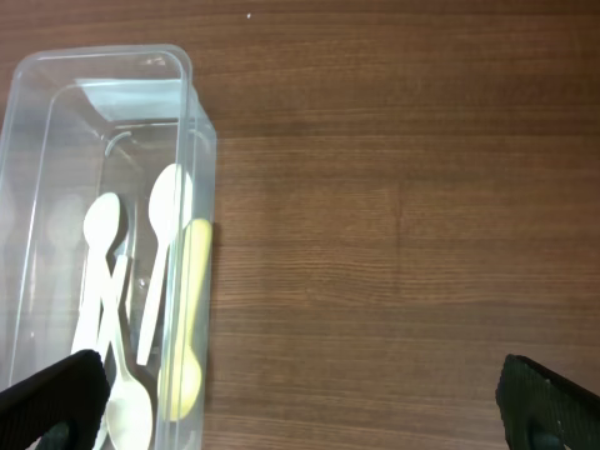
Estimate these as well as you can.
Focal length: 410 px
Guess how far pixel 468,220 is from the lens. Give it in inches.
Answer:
13.2 in.
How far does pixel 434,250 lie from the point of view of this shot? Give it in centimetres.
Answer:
33.3 cm.
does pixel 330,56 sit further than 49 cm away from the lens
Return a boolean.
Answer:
False
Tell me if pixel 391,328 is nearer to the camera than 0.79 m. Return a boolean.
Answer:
True
